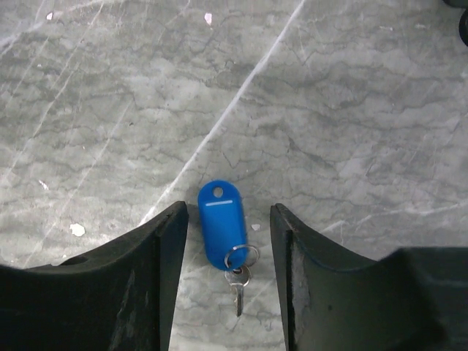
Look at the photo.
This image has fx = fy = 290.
Operator: Can you estimate how long the blue key tag located at (221, 224) is?
Robot: 4.9 cm
Operator: How broad is the blue key tag located at (221, 224)?
Robot: 2.3 cm
